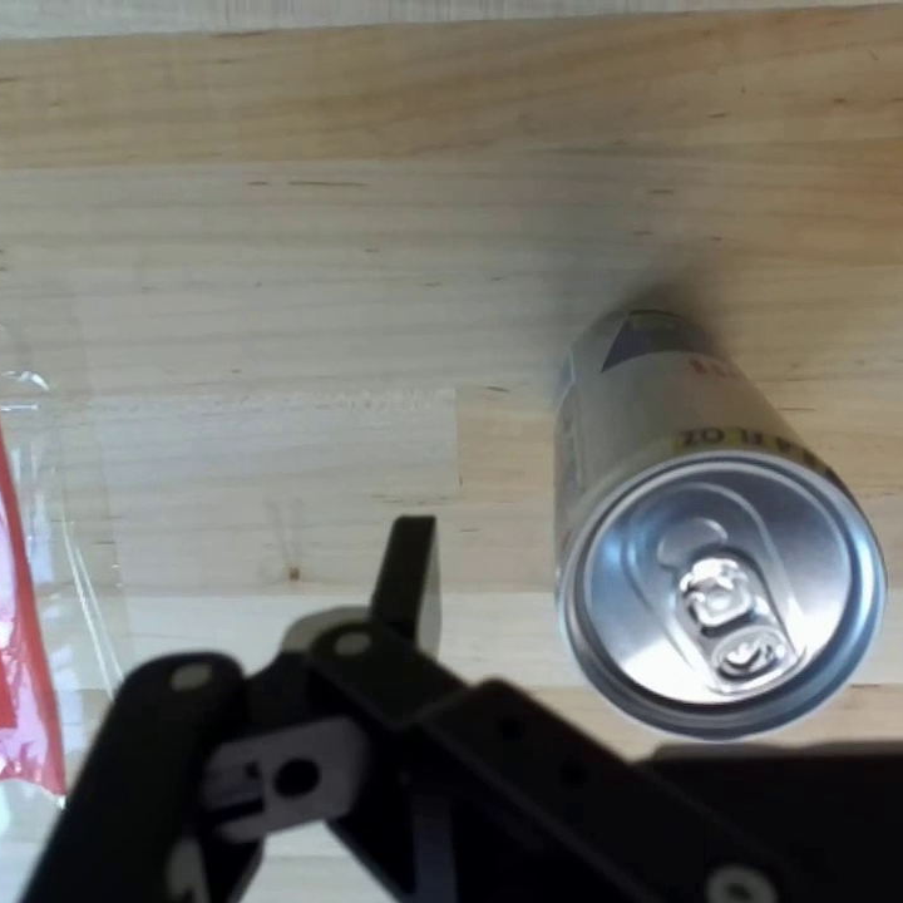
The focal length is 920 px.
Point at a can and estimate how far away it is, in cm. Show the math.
Position in the image: (723, 581)
Opposite edges: (568, 642), (795, 435)
Apparent size = √((795 - 568)² + (642 - 435)²) = 307 px
Actual size ≈ 4.9 cm
Depth = focal length × actual size / apparent size = 920 × 4.9 / 307 = 14.7 cm
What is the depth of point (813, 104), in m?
0.248
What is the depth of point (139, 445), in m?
0.285
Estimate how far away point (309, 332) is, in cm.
27.2
